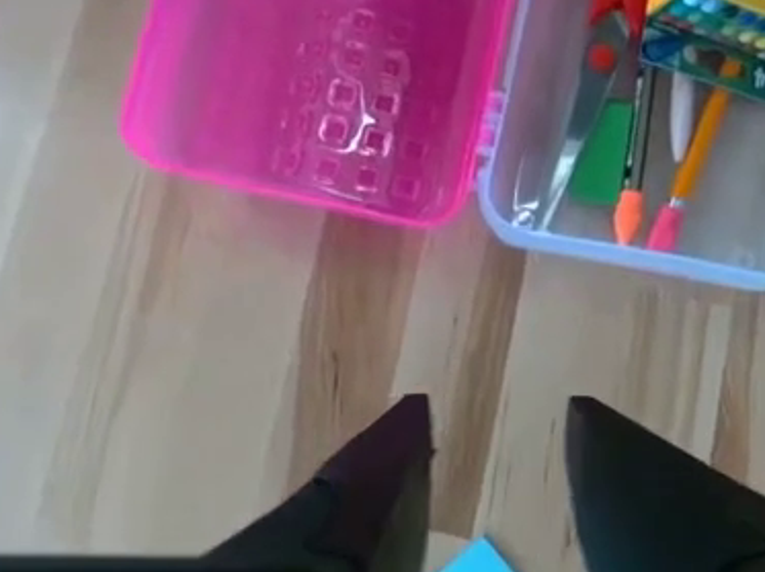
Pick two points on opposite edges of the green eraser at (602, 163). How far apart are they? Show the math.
True size ~ 4.6 cm
Opposite edges: (589, 203), (623, 102)
Apparent size = sqrt((623 - 589)**2 + (203 - 102)**2) = 107 px
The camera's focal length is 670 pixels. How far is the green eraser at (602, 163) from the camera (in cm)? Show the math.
Depth = focal length * true size / apparent size = 670 * 4.6 / 107 = 28.8 cm
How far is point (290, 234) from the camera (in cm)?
28.5
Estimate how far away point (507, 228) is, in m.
0.260
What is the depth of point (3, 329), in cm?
28.2
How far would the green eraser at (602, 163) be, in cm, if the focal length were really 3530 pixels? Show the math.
Depth = focal length * true size / apparent size = 3530 * 4.6 / 107 = 151.8 cm
